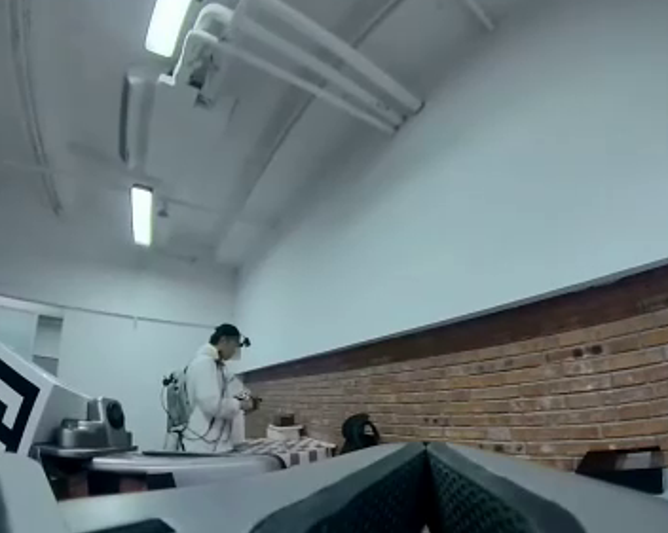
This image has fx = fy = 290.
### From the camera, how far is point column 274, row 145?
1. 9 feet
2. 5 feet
1. 9 feet

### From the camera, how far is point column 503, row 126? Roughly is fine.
4 feet.

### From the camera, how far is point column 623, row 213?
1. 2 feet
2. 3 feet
1. 2 feet

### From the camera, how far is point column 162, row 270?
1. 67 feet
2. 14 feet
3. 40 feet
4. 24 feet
2. 14 feet

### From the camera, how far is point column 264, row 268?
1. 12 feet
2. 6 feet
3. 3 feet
1. 12 feet

